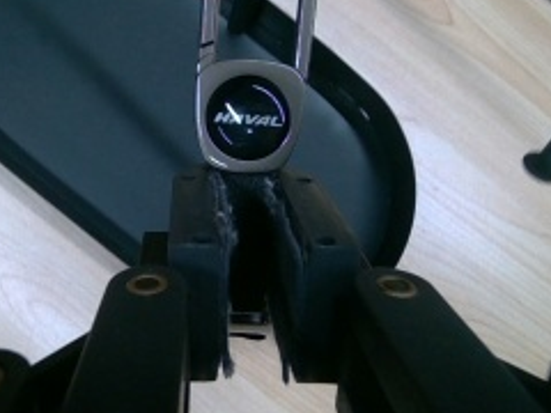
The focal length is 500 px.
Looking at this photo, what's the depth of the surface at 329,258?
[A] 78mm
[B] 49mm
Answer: [A] 78mm
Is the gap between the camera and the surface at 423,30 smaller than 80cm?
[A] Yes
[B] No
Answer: [A] Yes
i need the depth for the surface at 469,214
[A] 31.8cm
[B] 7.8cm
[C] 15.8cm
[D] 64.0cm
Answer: [A] 31.8cm
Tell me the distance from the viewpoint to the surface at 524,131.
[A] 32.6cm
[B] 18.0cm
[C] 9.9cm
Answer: [A] 32.6cm
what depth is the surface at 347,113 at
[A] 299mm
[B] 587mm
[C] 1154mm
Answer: [A] 299mm
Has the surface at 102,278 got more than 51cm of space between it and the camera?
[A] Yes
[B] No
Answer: [B] No
